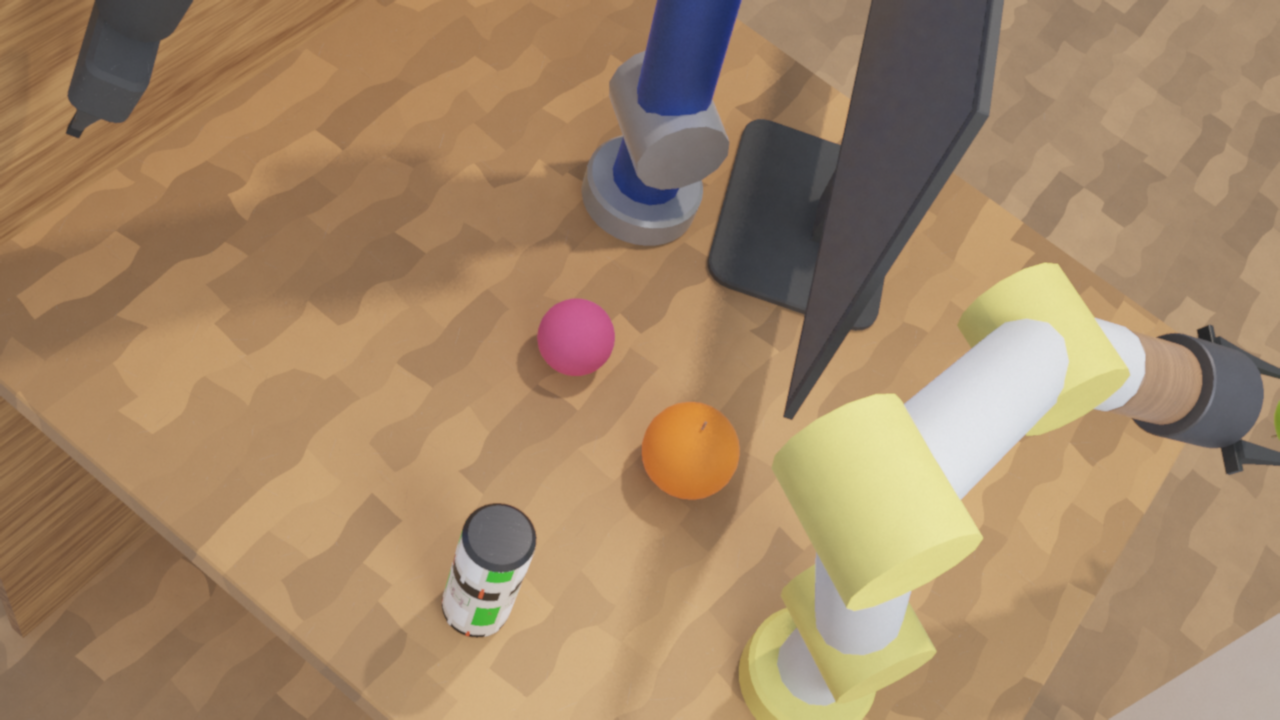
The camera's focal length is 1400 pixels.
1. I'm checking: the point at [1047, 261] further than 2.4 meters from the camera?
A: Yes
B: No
B
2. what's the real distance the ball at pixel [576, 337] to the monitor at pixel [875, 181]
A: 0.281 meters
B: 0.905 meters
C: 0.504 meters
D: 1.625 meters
A
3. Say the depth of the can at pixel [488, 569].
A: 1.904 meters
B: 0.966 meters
B
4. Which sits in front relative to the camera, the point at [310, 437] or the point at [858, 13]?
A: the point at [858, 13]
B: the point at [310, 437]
B
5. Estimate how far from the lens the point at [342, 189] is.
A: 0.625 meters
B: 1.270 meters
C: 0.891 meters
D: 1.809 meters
B
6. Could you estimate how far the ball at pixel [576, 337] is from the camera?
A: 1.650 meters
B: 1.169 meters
B
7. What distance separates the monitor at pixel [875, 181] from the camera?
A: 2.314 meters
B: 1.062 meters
B
